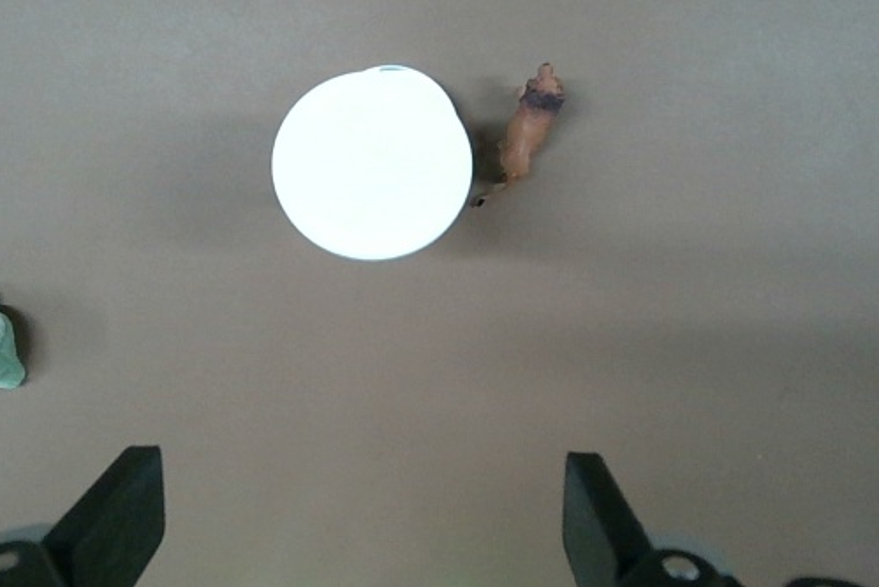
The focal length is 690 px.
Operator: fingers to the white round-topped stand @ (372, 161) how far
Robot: 252 millimeters
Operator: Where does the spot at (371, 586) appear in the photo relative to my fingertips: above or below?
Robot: below
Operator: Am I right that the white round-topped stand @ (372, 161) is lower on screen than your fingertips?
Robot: no
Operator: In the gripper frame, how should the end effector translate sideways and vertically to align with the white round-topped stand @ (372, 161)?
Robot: left by 10 millimeters, up by 83 millimeters
